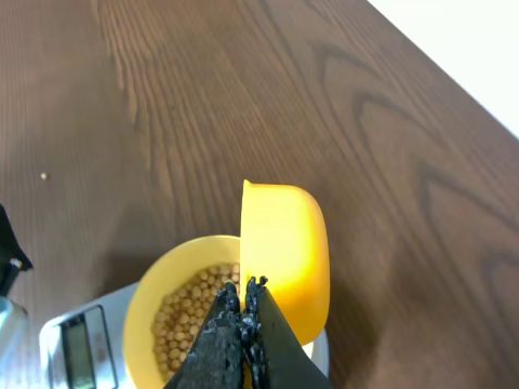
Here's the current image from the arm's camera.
Q: How far is it from the fingertips to the yellow plastic scoop located at x=284, y=252, in inches? A rough figure will do. Tell me briefly.
A: 1 in in a straight line.
